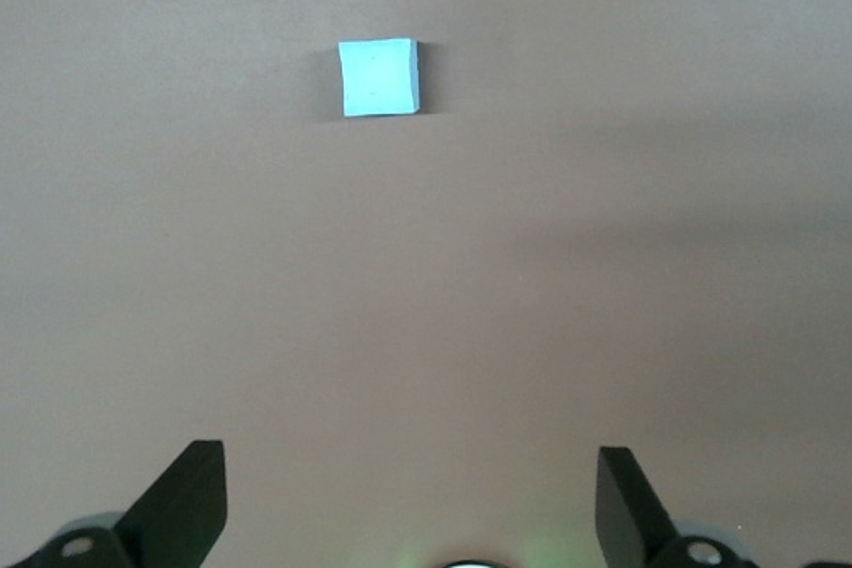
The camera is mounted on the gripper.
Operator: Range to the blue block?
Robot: 0.518 m
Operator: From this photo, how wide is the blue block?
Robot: 0.062 m
